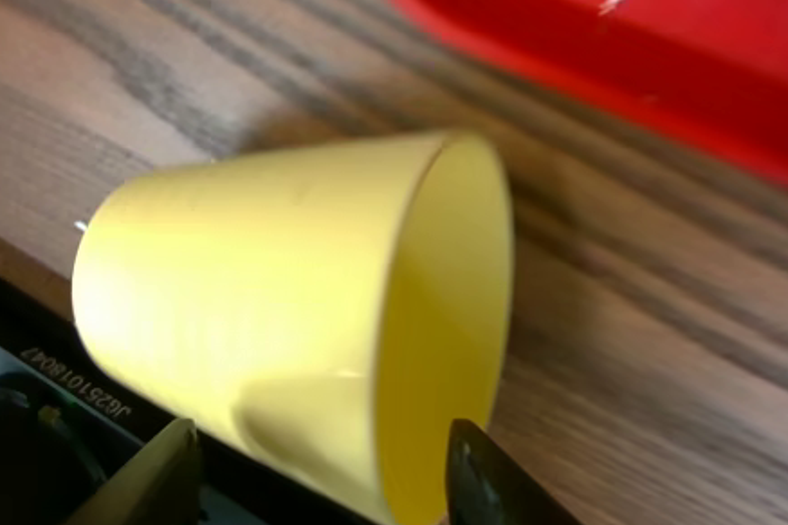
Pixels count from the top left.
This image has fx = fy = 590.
Horizontal side of the fingertips where the red serving tray at pixel (742, 55) appears: right
If the red serving tray at pixel (742, 55) were picked up and set down at the small yellow plastic cup at pixel (293, 275), it would have traveled across the image to the left.
Looking at the image, the red serving tray at pixel (742, 55) is positioned relative to the small yellow plastic cup at pixel (293, 275) in this vertical direction: up.
